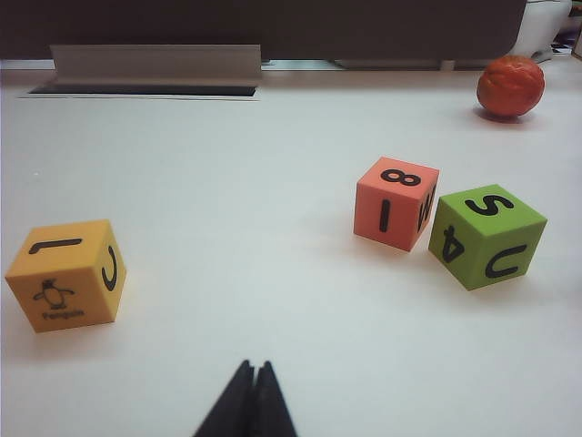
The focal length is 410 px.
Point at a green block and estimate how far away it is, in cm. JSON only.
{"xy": [486, 235], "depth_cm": 26.6}
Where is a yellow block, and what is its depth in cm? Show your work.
Pixel: (66, 274)
Edge pixels: (59, 224), (73, 328)
Size in pixels = sqrt((73 - 59)^2 + (328 - 224)^2) = 105 px
Physical size ≈ 7.0 cm
Depth = focal length * physical size / size in pixels = 410 * 7.0 / 105 = 27.3 cm
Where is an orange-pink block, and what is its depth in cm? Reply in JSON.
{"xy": [396, 203], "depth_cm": 31.4}
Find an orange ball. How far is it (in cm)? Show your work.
Pixel: (509, 86)
Edge pixels: (510, 55), (510, 118)
Size in pixels = 118 - 55 = 63 px
Physical size ≈ 7.7 cm
Depth = focal length * physical size / size in pixels = 410 * 7.7 / 63 = 50.1 cm
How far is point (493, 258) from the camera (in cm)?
28.1
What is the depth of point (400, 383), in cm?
23.6
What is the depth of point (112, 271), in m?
0.28
